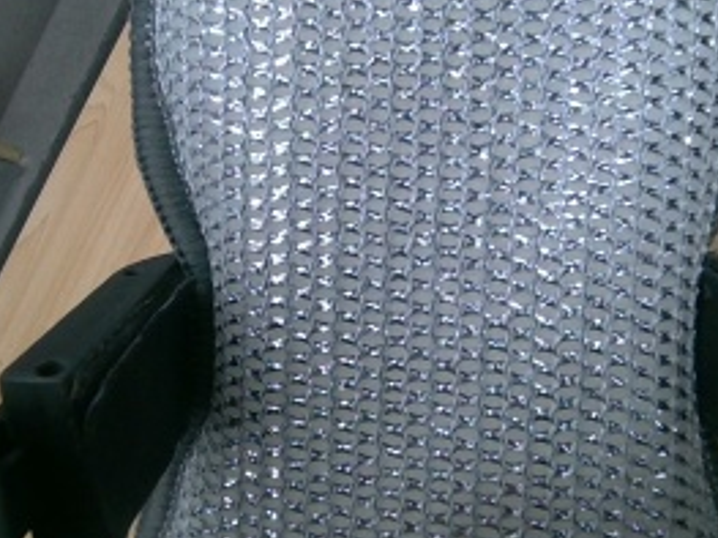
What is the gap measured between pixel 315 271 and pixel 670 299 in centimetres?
4.8

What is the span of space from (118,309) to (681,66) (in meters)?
0.079

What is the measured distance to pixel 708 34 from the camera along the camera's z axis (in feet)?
0.248

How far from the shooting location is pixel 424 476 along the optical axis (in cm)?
8.2

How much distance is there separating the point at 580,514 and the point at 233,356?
0.052m

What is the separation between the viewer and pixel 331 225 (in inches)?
3.12

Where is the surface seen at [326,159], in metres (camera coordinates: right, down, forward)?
(-0.004, -0.015, 0.079)

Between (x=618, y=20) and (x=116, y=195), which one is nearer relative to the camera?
(x=618, y=20)

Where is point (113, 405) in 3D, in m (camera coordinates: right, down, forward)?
(-0.028, 0.015, 0.068)

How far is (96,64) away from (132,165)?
3.299 feet

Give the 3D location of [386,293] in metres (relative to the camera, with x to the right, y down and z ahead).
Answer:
(0.004, 0.003, 0.080)

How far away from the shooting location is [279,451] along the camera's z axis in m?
0.083

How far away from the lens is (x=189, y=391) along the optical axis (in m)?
0.085

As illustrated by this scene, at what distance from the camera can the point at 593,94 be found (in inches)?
3.02

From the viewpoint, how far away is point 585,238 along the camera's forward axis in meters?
0.078

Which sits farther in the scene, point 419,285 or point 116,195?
point 116,195

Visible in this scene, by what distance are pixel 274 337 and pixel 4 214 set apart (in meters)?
1.418

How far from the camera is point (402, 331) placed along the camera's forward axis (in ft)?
0.263

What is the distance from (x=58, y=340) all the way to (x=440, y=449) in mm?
50

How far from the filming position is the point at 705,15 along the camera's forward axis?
0.248ft

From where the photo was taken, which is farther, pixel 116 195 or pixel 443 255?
pixel 116 195
